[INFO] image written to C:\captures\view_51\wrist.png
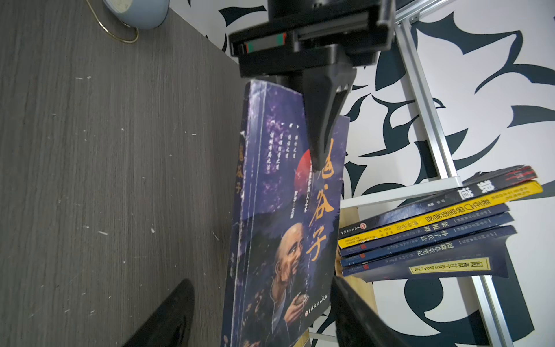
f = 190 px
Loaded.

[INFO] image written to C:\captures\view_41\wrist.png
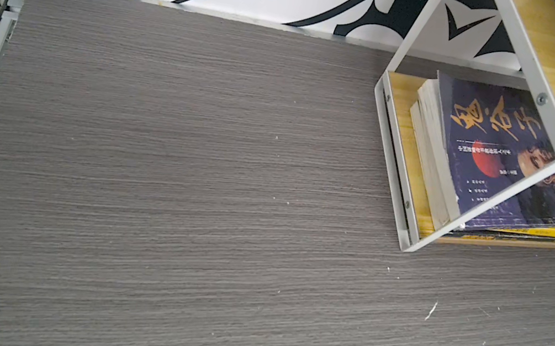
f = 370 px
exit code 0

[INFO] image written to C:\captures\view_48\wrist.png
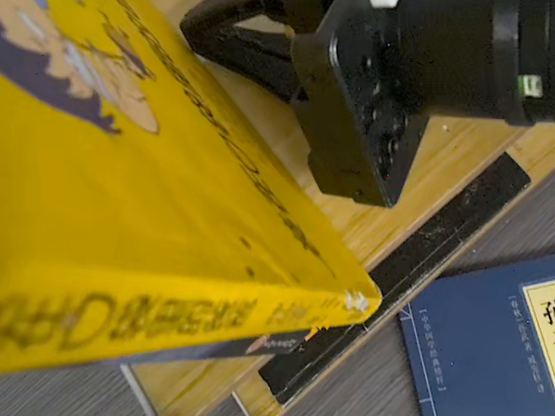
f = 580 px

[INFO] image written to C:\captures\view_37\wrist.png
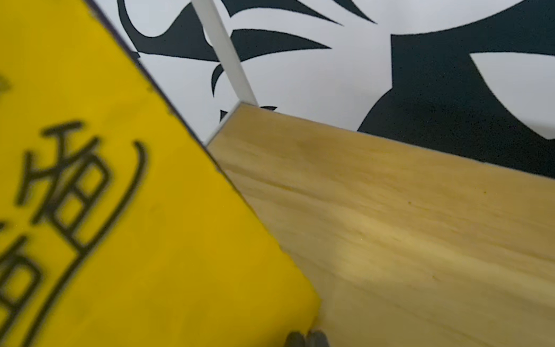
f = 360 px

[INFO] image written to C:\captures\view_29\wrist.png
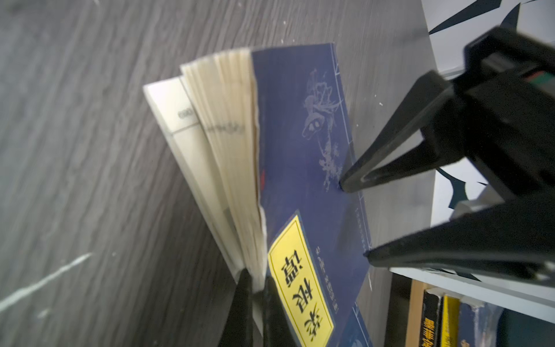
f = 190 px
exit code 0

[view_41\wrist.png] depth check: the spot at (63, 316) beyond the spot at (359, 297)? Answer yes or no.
no
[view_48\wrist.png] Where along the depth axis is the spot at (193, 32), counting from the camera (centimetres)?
about 22.3 centimeters
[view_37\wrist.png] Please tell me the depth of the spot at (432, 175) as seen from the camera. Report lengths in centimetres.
about 13.1 centimeters
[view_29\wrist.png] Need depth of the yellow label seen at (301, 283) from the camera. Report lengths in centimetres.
about 11.0 centimeters
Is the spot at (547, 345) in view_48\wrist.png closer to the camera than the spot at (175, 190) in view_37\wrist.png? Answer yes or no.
no
